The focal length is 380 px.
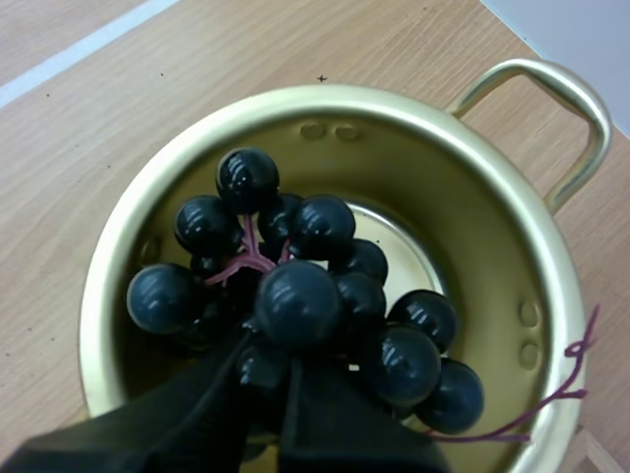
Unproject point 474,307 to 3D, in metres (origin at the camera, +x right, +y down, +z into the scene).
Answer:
(0.070, 0.031, 0.167)

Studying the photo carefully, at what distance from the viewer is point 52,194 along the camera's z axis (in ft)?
0.68

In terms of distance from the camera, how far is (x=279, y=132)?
0.15m

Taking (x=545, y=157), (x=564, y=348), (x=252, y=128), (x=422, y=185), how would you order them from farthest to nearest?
(x=545, y=157)
(x=422, y=185)
(x=252, y=128)
(x=564, y=348)

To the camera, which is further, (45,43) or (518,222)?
(45,43)

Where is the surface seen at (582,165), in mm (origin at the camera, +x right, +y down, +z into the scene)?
(92, -24, 130)

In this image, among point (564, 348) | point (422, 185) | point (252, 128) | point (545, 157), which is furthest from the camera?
point (545, 157)

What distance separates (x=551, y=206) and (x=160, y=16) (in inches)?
9.51

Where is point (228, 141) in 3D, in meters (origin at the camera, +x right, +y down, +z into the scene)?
(-0.032, -0.036, 0.143)

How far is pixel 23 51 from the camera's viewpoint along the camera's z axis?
0.23m

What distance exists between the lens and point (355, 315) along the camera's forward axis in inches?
4.06

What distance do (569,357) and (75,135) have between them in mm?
255

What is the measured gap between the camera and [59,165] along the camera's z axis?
0.689 feet

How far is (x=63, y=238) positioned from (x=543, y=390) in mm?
226

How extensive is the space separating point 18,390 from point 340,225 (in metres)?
0.18

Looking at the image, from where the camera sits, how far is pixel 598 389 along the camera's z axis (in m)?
0.19

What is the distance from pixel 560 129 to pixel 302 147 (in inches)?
6.46

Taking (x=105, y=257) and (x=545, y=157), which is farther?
(x=545, y=157)

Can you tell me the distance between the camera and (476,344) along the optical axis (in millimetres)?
161

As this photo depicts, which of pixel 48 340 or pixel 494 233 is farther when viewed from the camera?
pixel 48 340

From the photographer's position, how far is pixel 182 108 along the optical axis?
0.22 meters

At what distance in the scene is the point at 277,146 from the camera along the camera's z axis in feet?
0.51
